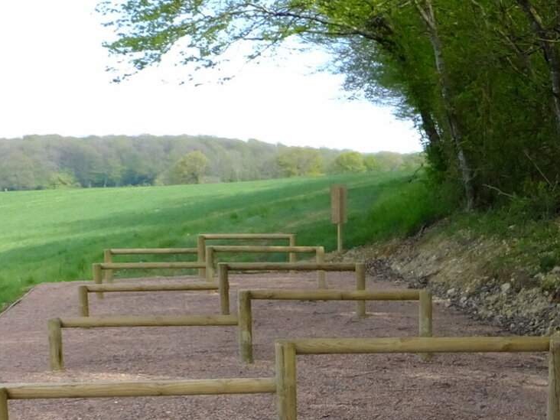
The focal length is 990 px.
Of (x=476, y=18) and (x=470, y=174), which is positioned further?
(x=470, y=174)

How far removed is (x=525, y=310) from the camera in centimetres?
981

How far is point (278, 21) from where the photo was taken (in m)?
18.3

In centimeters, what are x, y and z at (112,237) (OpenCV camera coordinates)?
(-430, 72, 2651)

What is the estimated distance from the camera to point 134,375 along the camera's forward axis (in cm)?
726

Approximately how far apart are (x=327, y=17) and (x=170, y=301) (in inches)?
314

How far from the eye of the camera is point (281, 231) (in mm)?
23472

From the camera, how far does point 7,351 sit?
9124 mm

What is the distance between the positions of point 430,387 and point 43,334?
5098 millimetres

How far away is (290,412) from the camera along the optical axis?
5.01 m

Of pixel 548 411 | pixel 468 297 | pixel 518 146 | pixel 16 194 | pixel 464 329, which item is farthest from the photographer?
pixel 16 194

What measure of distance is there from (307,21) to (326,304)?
8448mm

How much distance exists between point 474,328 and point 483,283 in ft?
7.30

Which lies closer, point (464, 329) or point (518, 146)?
point (464, 329)

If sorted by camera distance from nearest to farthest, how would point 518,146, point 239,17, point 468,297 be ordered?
1. point 468,297
2. point 518,146
3. point 239,17

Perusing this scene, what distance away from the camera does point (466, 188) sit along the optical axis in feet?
56.1

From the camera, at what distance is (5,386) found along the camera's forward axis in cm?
482

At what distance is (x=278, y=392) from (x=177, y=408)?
113 cm

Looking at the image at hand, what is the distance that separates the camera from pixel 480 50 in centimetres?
1340

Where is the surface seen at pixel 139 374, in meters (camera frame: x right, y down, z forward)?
(-0.99, 1.18, 7.29)

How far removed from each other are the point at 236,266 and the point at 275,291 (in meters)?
2.34

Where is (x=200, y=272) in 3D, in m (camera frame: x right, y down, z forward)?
(-1.26, 1.01, 16.19)
